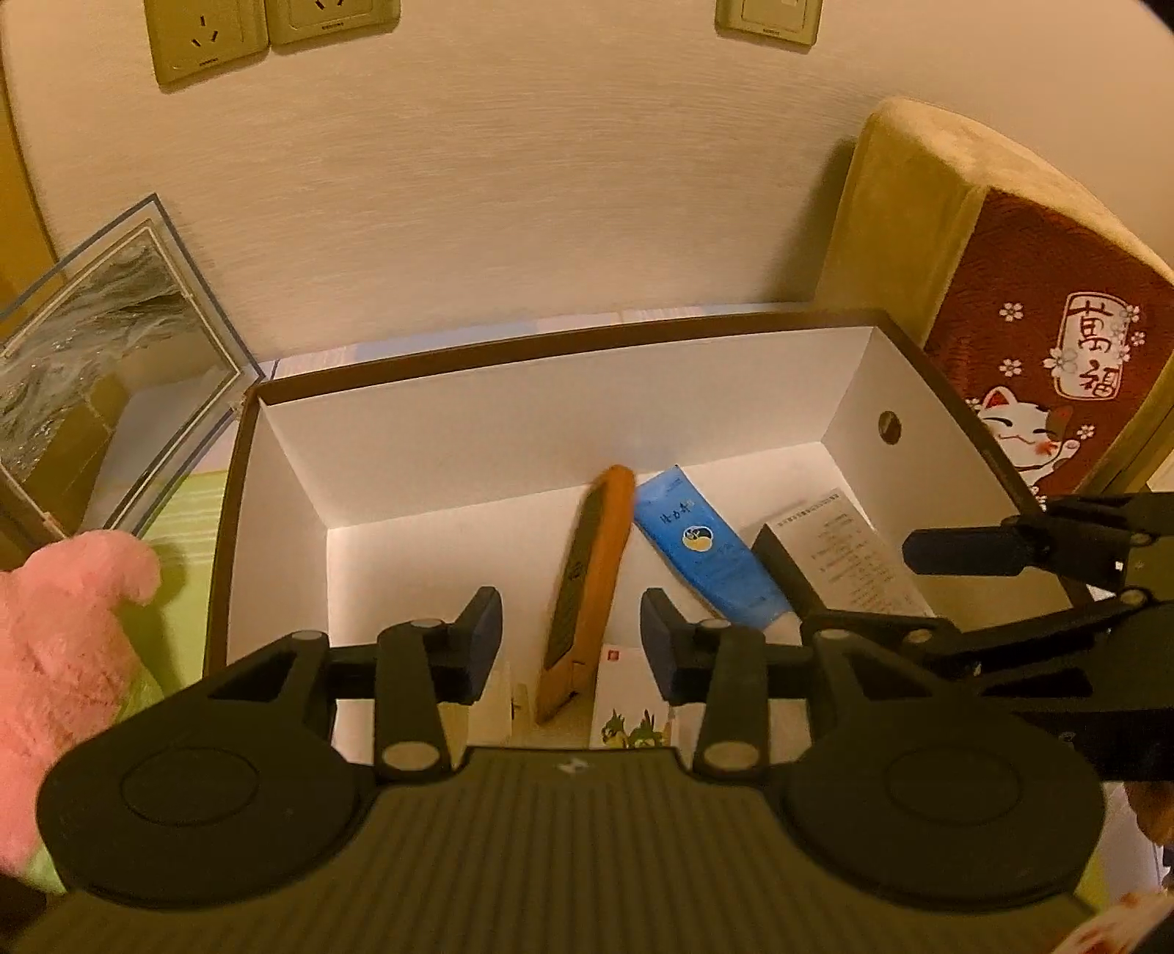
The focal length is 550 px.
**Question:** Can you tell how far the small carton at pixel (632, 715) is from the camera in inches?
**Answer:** Looking through the camera, the small carton at pixel (632, 715) is about 8.7 inches away.

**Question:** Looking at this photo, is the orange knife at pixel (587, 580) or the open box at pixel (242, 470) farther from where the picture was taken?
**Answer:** Between the open box at pixel (242, 470) and the orange knife at pixel (587, 580), the one that lies farther from the camera is the orange knife.

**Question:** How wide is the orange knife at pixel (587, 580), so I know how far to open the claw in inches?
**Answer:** A grasp on the orange knife at pixel (587, 580) requires a jaw opening of about 1.2 inches.

